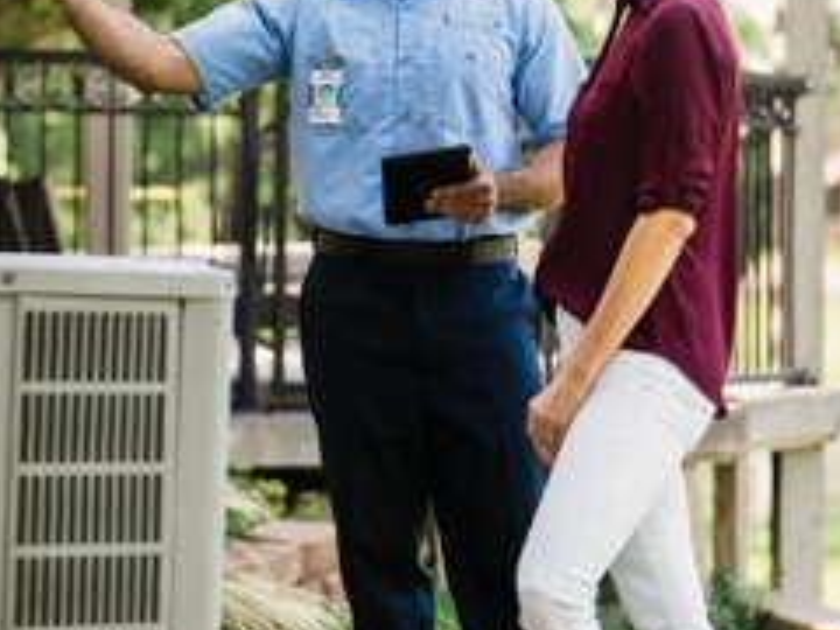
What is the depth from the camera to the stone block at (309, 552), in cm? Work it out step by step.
Edges: (246, 538), (336, 538)
Physical size across the line of sight ≈ 23.3 cm
Apparent size = 336 - 246 = 90 px
Focal length ≈ 2430 px
Depth = focal length * physical size / apparent size = 2430 * 23.3 / 90 = 629.1 cm
